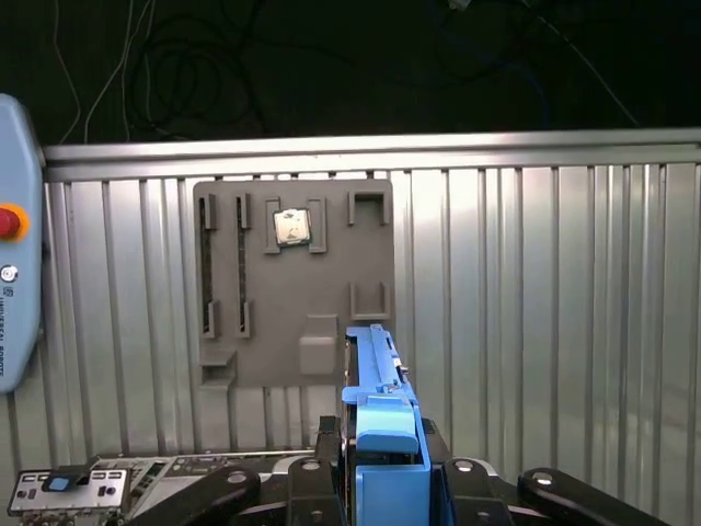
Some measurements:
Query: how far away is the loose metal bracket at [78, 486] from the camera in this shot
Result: 34.2 cm
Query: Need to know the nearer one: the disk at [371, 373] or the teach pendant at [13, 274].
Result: the disk
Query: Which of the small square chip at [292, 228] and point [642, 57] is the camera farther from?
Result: point [642, 57]
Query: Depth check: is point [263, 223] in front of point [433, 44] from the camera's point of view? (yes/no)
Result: yes
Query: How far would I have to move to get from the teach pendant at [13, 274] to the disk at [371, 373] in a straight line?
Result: 41.9 cm
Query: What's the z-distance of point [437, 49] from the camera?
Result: 127.6 cm
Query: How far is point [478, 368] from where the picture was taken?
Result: 47.9 cm
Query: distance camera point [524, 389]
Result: 48.3 cm
